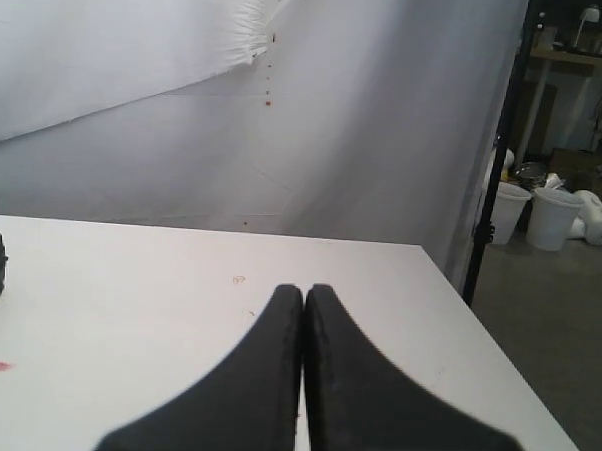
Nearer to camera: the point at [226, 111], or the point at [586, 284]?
The point at [226, 111], by the look of it.
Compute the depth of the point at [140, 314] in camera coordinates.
Close to 50.8 centimeters.
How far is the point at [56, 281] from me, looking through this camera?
53.9 centimeters.
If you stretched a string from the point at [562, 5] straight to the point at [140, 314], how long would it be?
Around 382.8 centimeters, point to point.
